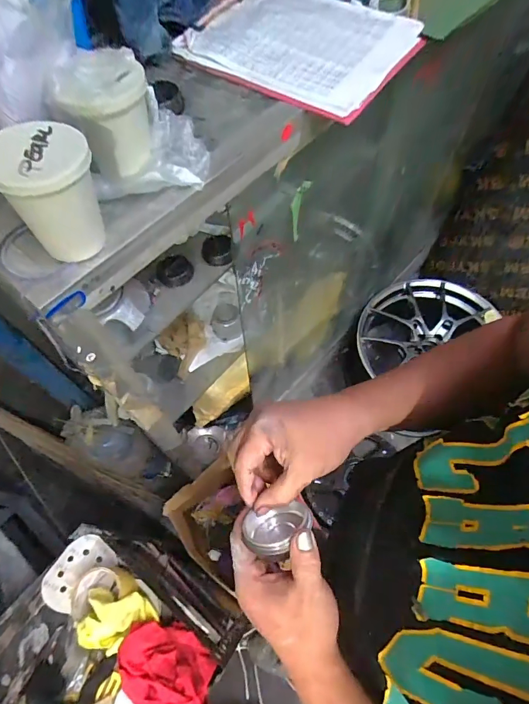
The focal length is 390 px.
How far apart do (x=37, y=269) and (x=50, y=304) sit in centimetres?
5.1

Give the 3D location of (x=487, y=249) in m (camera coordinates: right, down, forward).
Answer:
(0.951, -0.414, 1.726)

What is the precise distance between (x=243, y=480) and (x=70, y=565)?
0.449 meters

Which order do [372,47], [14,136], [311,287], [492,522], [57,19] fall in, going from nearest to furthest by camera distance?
[492,522]
[14,136]
[57,19]
[372,47]
[311,287]

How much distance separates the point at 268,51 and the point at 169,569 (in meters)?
0.944

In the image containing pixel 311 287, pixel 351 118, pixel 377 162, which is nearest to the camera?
pixel 351 118

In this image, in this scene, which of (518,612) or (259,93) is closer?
(518,612)

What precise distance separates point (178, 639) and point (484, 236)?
71.40 inches

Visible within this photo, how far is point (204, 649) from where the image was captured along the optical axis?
0.501 m

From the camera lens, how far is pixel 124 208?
0.471m

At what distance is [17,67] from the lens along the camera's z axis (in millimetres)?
374

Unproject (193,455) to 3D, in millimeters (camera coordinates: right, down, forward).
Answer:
(-213, 319, 1116)

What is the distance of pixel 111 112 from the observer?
1.324 feet

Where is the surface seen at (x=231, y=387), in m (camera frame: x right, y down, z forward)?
(-0.098, 0.115, 1.132)

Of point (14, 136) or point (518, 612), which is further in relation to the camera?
point (14, 136)

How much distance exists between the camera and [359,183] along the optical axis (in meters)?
1.098

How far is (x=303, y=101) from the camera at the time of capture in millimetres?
571

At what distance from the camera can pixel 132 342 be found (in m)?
0.644

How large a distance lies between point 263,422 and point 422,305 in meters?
1.314

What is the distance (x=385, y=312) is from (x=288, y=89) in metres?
1.011

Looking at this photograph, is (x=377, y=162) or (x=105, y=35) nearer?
(x=105, y=35)

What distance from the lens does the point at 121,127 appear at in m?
0.427

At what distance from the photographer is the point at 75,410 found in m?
0.975
